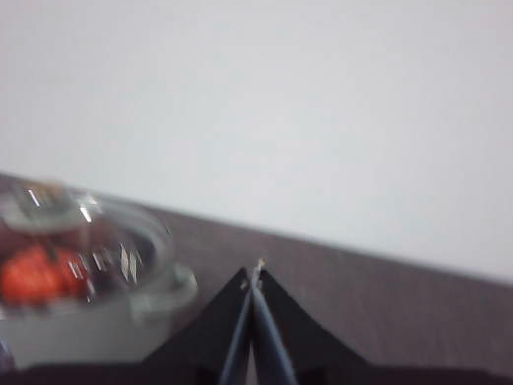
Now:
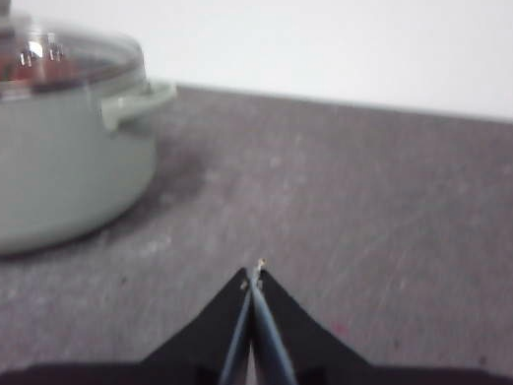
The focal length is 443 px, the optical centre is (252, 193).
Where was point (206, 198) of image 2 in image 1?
hidden
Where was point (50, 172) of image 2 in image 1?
hidden
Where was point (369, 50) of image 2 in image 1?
[373, 202]
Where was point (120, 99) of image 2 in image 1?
[149, 298]
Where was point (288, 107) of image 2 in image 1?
[297, 249]
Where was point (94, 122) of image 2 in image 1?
[126, 321]
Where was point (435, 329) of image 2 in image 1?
out of view
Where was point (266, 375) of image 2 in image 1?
on the gripper
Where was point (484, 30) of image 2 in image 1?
[478, 197]
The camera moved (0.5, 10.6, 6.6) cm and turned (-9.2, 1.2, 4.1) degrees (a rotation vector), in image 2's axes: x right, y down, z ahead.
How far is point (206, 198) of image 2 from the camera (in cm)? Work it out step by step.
In image 1: hidden, so can't triangulate
Estimated depth ≈ 45.0 cm
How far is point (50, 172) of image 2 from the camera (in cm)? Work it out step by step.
In image 1: hidden, so can't triangulate
Estimated depth ≈ 31.1 cm
